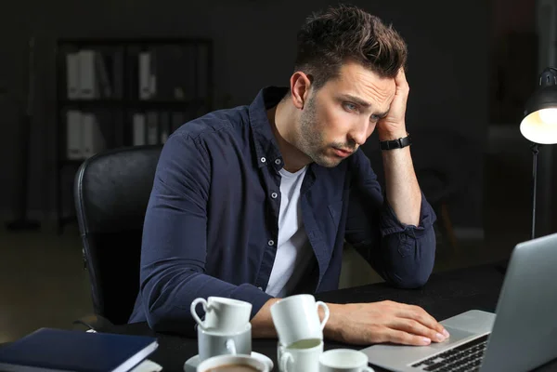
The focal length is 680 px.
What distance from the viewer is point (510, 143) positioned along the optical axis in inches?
167

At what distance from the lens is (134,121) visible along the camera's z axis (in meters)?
4.19

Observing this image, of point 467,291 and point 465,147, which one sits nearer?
point 467,291

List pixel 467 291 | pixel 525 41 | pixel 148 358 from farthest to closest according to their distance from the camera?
pixel 525 41 → pixel 467 291 → pixel 148 358

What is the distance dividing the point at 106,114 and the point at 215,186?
3.15 meters

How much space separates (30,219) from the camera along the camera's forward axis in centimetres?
462

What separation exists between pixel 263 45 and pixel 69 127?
1359 millimetres

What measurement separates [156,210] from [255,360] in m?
0.52

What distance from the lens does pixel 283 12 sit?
13.4 ft

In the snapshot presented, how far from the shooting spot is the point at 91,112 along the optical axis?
14.5 feet

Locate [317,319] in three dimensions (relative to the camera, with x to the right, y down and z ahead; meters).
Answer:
(0.05, 0.17, 0.85)

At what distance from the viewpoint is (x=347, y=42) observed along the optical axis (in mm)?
1422

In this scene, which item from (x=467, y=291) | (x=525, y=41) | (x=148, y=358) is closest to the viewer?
(x=148, y=358)

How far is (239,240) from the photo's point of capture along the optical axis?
1.48m

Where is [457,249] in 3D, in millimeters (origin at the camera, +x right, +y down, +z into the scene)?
(1110, 395, 4207)

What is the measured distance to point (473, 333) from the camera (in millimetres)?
1108

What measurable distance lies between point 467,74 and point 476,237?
101 centimetres

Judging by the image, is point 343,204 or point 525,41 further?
point 525,41

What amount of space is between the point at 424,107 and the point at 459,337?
3.27 m

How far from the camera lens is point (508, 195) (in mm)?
4262

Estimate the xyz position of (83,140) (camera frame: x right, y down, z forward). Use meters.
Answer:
(-1.26, -0.29, 4.38)

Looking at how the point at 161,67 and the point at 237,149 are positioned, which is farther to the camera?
the point at 161,67

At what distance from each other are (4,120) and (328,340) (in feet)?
13.4
